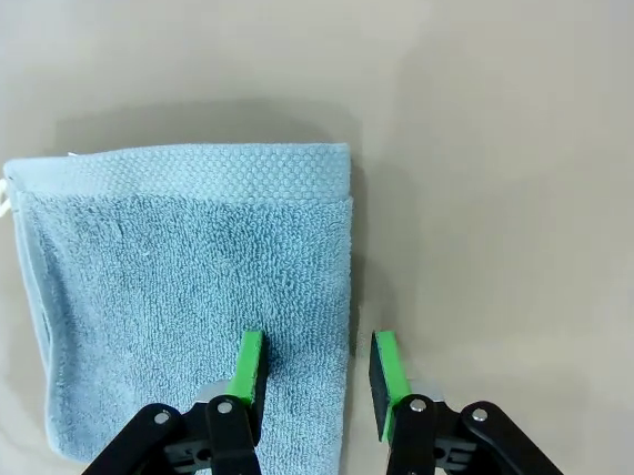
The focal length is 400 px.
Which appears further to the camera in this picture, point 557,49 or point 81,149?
point 81,149

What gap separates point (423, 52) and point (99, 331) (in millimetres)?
183

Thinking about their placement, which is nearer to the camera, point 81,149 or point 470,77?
point 470,77

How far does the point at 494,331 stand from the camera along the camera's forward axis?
14.9cm

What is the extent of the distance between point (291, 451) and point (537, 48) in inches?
7.29

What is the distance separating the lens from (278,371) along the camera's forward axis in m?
0.148

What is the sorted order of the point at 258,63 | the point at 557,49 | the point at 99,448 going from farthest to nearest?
the point at 99,448 → the point at 258,63 → the point at 557,49

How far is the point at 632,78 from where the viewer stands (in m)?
0.110

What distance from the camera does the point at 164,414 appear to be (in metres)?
0.092

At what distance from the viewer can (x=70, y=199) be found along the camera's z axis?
14.8cm

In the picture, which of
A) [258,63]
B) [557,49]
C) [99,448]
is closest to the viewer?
[557,49]

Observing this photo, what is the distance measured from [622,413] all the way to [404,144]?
166 mm

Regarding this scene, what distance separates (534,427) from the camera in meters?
0.155

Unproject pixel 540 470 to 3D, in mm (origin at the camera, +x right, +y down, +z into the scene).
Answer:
(52, 53, 71)

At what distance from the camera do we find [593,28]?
0.110 meters

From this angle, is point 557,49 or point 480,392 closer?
point 557,49

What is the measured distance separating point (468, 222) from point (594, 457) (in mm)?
149

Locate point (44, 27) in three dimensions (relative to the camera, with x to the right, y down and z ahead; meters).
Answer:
(-0.151, -0.119, 0.166)

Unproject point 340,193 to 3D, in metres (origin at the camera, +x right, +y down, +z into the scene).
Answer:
(0.007, -0.014, 0.129)

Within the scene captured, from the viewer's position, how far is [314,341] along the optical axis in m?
0.143

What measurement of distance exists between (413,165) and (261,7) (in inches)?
3.37

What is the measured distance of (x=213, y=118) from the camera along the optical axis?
0.512ft

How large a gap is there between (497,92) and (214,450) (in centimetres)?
14.1
